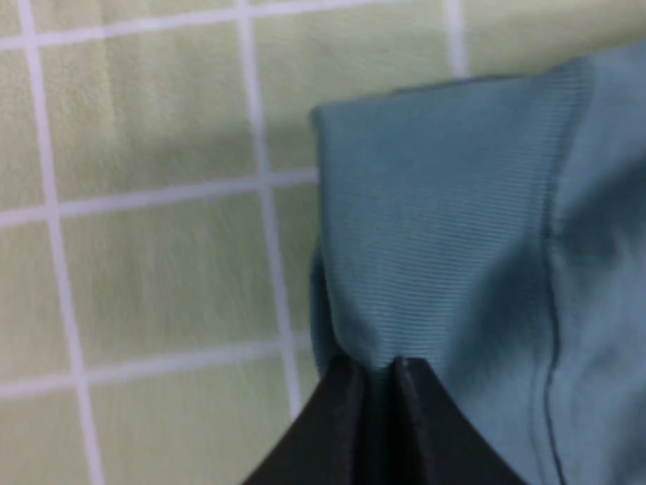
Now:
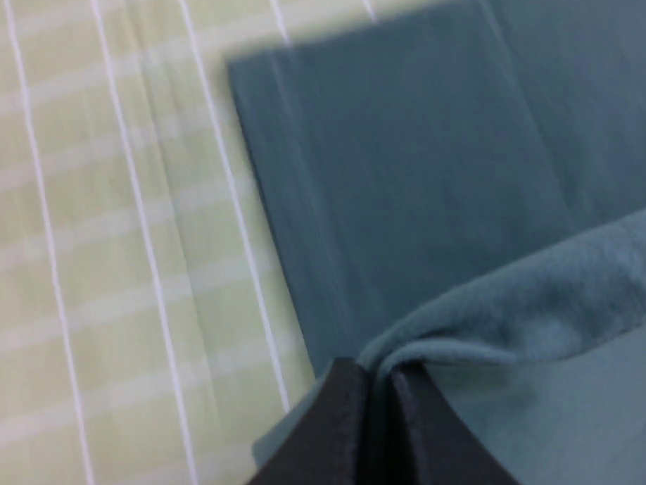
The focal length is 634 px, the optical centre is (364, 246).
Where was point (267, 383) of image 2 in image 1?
out of view
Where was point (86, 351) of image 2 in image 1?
out of view
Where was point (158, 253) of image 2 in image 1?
out of view
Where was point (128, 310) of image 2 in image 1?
out of view
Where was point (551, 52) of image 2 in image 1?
out of view
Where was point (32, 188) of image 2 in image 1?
out of view
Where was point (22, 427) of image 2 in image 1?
out of view
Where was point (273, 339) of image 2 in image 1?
out of view
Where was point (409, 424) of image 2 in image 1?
on the gripper
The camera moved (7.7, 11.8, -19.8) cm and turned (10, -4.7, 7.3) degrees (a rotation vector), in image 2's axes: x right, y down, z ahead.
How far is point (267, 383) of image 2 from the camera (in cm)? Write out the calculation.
Match in image 1: out of view, so can't triangulate
Depth by eye ≈ 30.3 cm
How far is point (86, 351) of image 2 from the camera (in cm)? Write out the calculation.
Match in image 1: out of view, so can't triangulate
Depth by eye ≈ 31.3 cm
